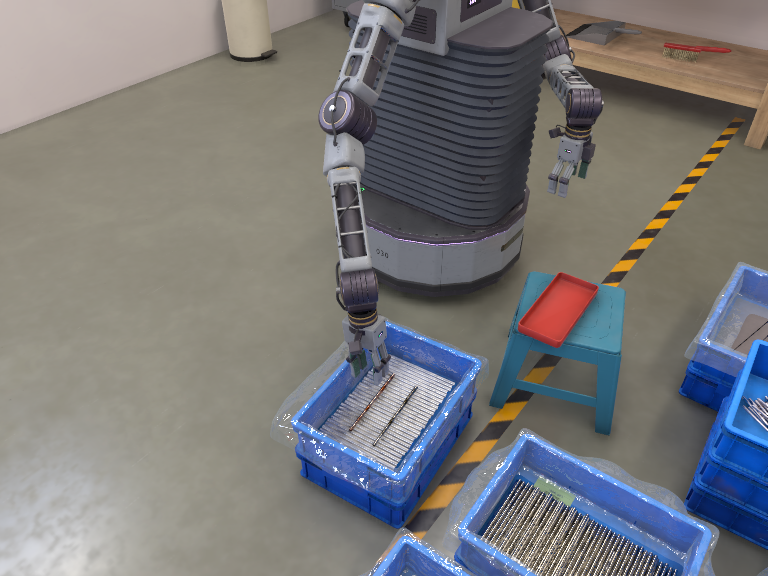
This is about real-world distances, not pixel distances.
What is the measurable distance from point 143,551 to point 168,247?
115.1cm

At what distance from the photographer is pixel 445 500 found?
1.492m

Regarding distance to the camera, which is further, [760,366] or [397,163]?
[397,163]

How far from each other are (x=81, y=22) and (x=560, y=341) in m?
2.792

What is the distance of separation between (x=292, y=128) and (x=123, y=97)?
3.190 ft

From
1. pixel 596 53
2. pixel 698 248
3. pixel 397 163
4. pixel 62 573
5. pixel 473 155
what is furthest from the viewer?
pixel 596 53

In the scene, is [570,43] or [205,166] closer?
[205,166]

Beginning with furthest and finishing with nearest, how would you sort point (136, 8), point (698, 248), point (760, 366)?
point (136, 8)
point (698, 248)
point (760, 366)

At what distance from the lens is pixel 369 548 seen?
4.605ft

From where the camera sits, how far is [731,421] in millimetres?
1289

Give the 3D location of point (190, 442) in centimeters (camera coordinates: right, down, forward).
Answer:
(-48.9, 39.1, 162.3)

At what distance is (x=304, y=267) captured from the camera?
217.5 centimetres

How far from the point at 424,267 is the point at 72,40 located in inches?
88.85

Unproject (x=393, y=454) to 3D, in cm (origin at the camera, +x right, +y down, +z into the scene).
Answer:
(2.2, 37.7, 145.4)

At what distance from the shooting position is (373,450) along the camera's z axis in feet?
4.787

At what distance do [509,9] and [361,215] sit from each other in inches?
32.53

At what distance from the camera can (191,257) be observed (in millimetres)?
2223

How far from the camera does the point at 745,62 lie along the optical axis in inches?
115.18

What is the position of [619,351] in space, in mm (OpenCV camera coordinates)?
(551, 148, 1501)

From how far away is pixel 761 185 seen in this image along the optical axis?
101.12 inches

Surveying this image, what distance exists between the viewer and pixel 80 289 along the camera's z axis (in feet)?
6.866

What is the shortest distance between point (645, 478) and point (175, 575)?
1.092m
